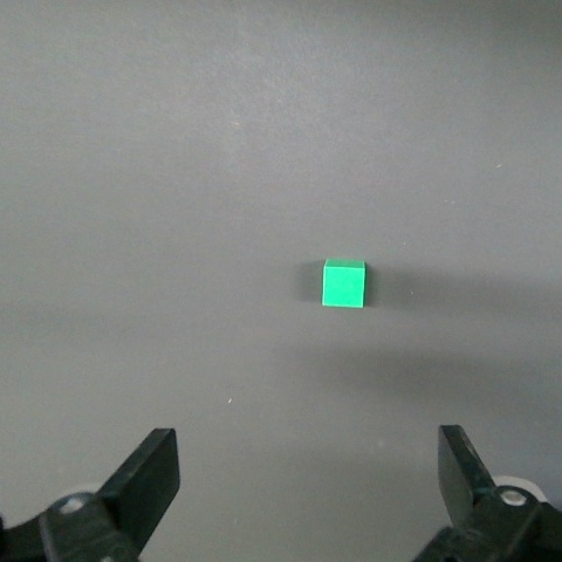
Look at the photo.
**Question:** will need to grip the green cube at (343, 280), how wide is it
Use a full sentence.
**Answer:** A grasp on the green cube at (343, 280) requires a jaw opening of about 35 millimetres.

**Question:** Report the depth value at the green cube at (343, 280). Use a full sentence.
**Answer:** The green cube at (343, 280) has a depth from the camera of 392 millimetres.

